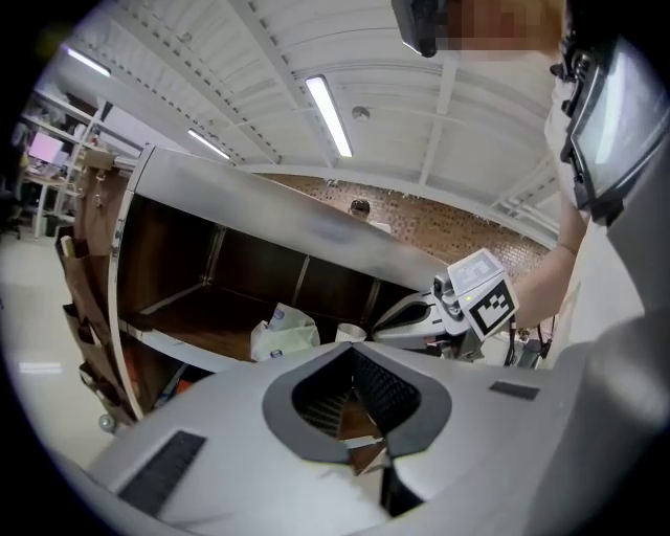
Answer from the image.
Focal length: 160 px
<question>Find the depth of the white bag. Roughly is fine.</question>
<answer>Approx. 29 centimeters</answer>
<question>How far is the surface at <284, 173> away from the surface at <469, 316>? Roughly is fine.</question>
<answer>Approx. 345 centimeters</answer>
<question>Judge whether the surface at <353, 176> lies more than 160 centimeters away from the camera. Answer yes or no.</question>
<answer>Yes</answer>
